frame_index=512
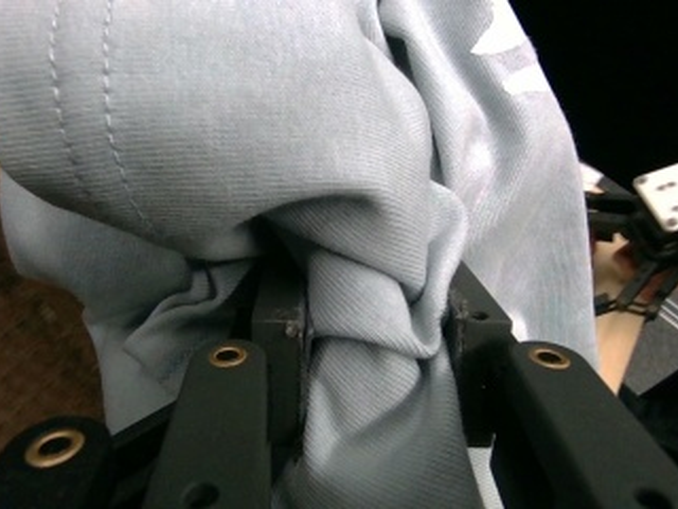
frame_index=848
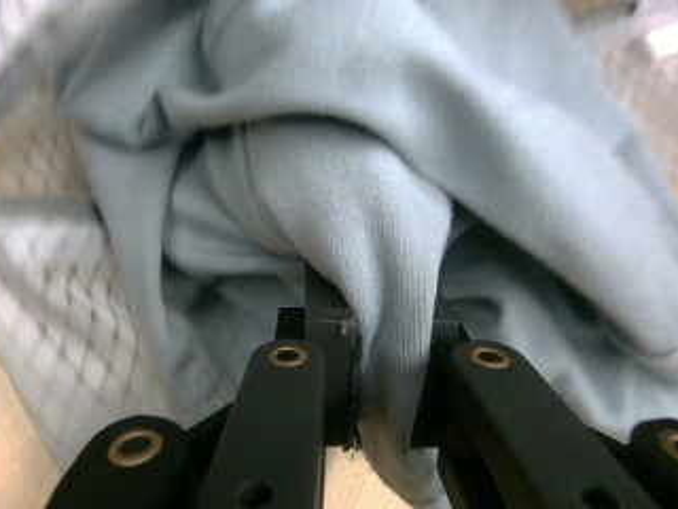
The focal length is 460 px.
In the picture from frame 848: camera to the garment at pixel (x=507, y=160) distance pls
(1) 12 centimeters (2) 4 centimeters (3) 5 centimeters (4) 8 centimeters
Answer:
(4) 8 centimeters
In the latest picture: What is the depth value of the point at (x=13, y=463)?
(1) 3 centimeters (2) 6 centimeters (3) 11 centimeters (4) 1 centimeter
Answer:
(3) 11 centimeters
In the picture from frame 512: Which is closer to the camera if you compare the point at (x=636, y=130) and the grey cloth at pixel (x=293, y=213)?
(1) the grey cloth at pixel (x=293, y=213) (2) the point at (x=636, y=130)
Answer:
(1) the grey cloth at pixel (x=293, y=213)
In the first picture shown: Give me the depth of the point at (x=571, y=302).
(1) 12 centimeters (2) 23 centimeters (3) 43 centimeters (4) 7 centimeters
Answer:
(1) 12 centimeters
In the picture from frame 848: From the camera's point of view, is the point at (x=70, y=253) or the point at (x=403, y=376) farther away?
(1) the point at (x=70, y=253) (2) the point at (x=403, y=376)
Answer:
(1) the point at (x=70, y=253)
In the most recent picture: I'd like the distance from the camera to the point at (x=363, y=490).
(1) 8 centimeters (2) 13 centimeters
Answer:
(2) 13 centimeters
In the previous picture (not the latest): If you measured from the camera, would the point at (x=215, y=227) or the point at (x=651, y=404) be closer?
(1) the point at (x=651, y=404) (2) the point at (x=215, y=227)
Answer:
(2) the point at (x=215, y=227)
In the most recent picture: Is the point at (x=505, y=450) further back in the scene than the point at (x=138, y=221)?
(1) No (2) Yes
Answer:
(1) No
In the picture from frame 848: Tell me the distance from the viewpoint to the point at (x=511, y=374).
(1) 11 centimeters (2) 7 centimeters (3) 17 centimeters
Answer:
(2) 7 centimeters
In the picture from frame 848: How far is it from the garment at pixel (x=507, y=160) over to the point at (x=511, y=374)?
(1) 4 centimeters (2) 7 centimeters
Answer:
(1) 4 centimeters
